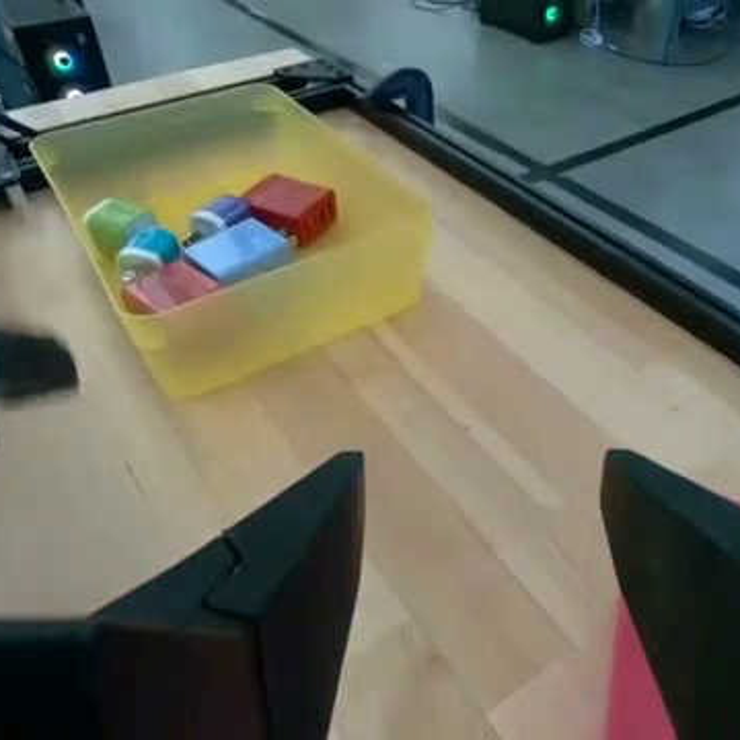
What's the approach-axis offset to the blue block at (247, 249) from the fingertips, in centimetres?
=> 32.8 centimetres
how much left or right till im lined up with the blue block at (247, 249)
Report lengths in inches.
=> Left 5.0 inches
